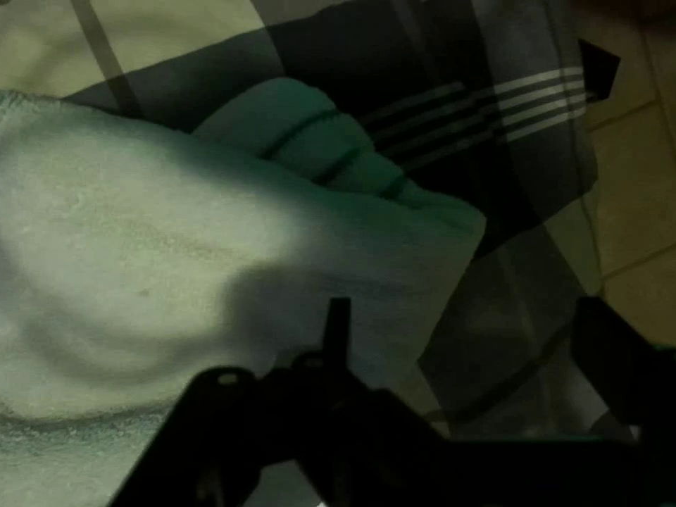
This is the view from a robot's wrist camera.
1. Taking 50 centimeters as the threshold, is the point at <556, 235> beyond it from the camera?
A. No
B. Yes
A. No
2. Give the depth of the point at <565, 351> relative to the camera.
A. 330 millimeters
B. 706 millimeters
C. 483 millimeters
A. 330 millimeters
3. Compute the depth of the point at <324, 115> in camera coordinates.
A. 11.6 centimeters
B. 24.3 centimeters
B. 24.3 centimeters
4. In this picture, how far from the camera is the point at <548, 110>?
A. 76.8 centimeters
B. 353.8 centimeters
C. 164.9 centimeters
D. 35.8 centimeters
D. 35.8 centimeters
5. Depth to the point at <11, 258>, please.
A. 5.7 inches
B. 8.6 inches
B. 8.6 inches
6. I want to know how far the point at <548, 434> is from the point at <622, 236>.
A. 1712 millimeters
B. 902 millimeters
B. 902 millimeters
